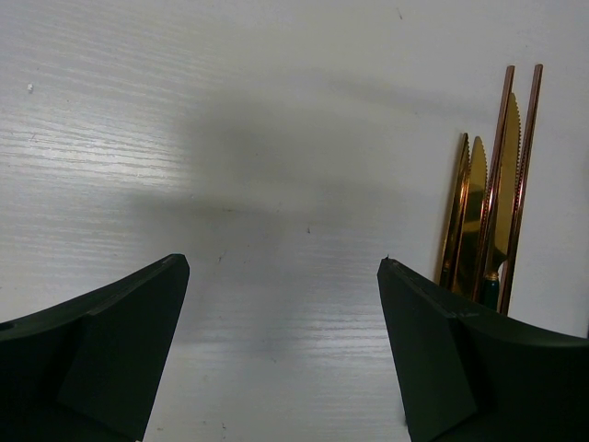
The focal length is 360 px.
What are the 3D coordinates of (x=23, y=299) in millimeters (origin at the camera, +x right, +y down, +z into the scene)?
(-131, 36, 172)

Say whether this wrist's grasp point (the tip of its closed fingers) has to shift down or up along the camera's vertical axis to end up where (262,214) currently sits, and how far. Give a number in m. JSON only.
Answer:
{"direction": "up", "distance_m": 0.022}

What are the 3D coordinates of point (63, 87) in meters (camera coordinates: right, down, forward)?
(-0.104, -0.062, 0.161)

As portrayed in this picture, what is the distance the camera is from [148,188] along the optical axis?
0.582ft

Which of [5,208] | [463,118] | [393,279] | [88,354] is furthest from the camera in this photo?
[463,118]

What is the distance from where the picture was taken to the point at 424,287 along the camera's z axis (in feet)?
0.35

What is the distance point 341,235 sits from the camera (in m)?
0.21

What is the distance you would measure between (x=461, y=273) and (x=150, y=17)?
0.22 m

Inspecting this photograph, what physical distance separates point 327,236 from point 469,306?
115 mm

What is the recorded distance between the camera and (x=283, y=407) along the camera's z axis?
0.22 meters

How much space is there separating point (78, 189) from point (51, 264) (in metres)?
0.04

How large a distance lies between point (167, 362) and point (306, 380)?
0.08 metres

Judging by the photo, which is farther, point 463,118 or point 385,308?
point 463,118

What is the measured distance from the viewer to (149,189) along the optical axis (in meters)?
0.18

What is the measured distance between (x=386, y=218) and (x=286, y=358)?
10.1 cm

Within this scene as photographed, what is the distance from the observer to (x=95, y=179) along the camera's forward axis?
171 millimetres

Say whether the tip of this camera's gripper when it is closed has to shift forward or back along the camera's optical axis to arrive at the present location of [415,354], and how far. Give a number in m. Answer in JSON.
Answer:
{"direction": "back", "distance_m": 0.043}

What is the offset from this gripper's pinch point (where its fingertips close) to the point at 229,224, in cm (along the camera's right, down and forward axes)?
(-2.8, -1.7, 4.1)

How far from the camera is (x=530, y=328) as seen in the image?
7.9 cm

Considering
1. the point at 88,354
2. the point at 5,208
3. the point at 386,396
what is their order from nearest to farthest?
the point at 88,354 → the point at 5,208 → the point at 386,396

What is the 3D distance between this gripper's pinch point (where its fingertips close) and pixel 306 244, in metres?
0.06

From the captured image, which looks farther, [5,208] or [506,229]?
[506,229]

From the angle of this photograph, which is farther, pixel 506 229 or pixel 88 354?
pixel 506 229

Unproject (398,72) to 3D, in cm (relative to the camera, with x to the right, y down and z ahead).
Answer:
(5.7, -8.4, 19.8)

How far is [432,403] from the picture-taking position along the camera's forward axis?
0.09m

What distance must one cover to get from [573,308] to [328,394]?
0.628 ft

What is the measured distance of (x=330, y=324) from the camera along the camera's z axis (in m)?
0.21
